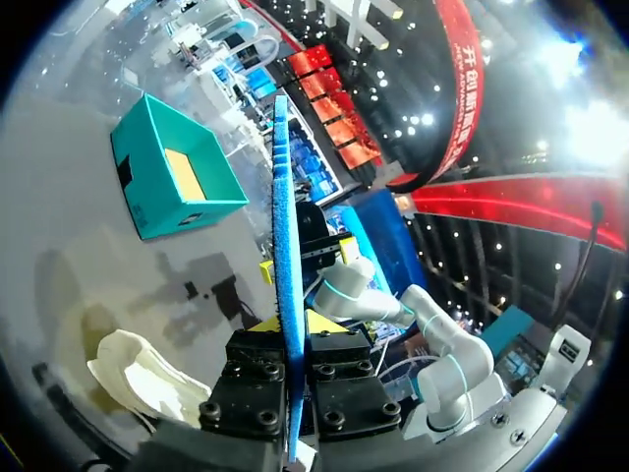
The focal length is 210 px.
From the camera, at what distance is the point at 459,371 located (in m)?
0.282

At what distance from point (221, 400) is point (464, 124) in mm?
5133

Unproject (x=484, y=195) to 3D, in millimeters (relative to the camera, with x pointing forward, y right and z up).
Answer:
(3431, 4056, 926)

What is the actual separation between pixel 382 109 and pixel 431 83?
2.243m

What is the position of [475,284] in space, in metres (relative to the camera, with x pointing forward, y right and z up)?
(4.786, 5.220, -1.531)

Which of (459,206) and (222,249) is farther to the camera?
(459,206)

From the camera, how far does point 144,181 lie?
0.297m

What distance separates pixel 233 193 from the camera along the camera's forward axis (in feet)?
2.153

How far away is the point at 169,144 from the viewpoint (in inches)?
19.72

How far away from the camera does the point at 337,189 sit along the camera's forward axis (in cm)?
644.7

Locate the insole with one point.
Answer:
[283,217]

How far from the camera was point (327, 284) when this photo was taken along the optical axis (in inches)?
18.85

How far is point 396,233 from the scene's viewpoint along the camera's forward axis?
7.553 feet

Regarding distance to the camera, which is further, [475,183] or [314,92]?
[314,92]

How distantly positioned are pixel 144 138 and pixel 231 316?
47.9 cm

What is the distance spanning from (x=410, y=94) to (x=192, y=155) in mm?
5534

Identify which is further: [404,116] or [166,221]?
[404,116]

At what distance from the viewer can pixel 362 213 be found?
232.8cm
